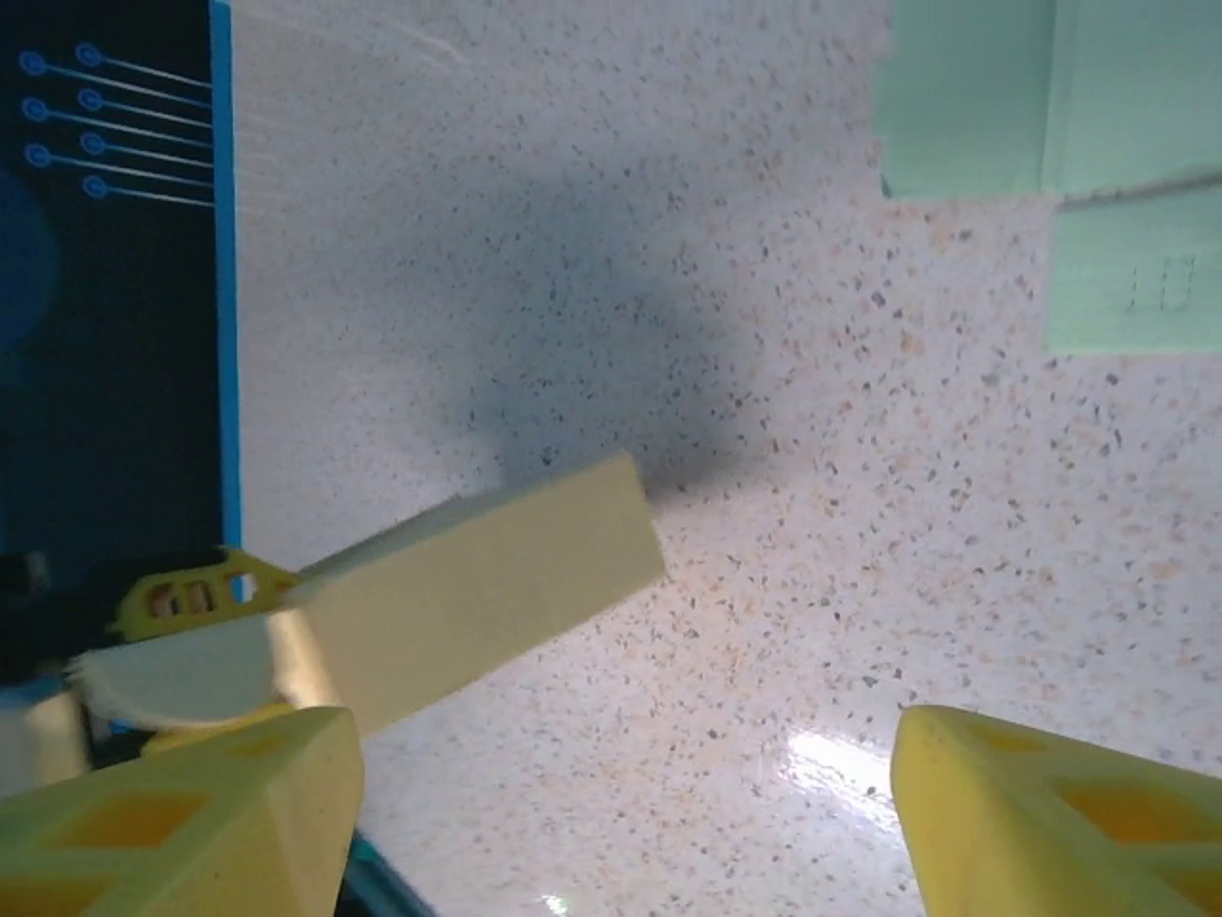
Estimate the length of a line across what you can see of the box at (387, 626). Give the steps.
Real size ≈ 13.1 cm
Edge pixels: (147, 729), (650, 516)
Size in the image = √((650 - 147)² + (729 - 516)²) = 546 px
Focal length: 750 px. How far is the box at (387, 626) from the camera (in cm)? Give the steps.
Distance from the camera = focal length × real size / size in the image = 750 × 13.1 / 546 = 18.0 cm
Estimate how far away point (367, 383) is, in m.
0.470
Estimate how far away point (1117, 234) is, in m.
0.171
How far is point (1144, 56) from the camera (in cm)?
16.5
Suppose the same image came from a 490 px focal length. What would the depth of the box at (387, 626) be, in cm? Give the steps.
Distance from the camera = focal length × real size / size in the image = 490 × 13.1 / 546 = 11.8 cm
